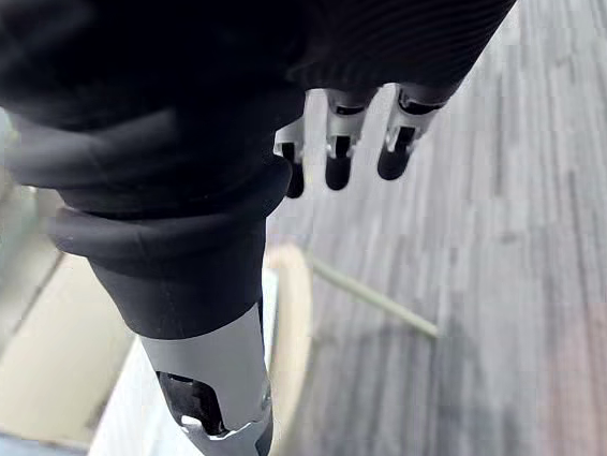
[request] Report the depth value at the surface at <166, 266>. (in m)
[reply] About 0.064 m.
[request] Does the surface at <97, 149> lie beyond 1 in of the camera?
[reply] yes
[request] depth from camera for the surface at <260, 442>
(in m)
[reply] It's 0.111 m away.
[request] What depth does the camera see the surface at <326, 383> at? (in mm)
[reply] I'd say 950 mm.
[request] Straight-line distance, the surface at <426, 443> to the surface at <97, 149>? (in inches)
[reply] I get 31.7 in.
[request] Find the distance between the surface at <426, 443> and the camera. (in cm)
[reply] Estimated at 65.4 cm.
